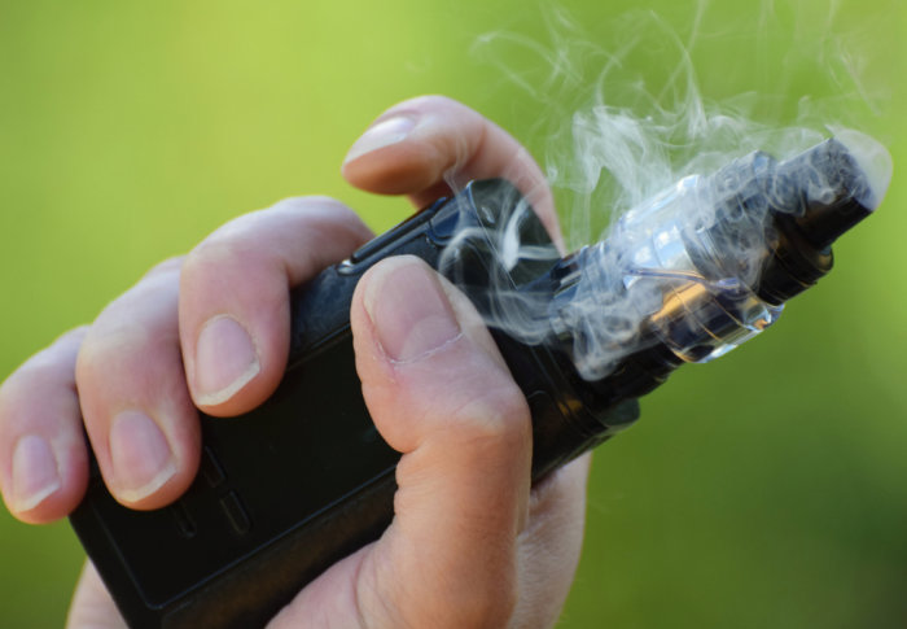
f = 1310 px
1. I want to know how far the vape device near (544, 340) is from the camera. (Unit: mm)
197 millimetres
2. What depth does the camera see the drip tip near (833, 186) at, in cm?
17.1 centimetres
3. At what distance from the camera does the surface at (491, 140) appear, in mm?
279 millimetres
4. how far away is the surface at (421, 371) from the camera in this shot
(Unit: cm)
19.2 centimetres
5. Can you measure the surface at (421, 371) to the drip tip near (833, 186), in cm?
6.4 centimetres
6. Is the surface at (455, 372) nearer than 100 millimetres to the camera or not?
Nope
